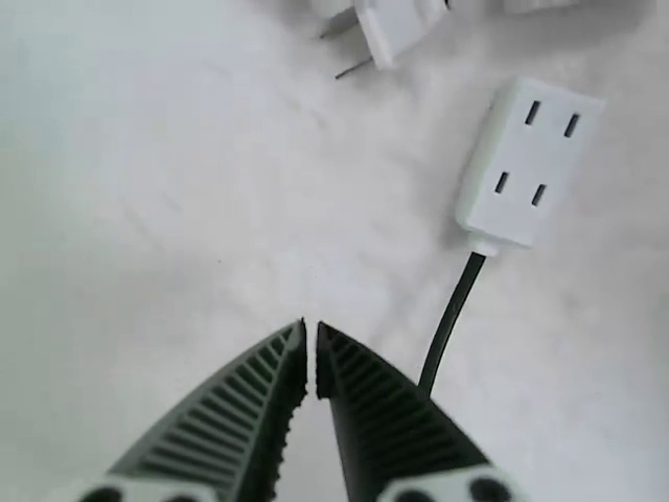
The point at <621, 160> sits 6 inches from the camera.
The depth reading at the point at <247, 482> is 3 inches.
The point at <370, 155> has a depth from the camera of 6 inches.
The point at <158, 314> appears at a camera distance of 7 inches.
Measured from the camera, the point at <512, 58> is 6 inches away.
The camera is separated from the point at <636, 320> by 7 inches.
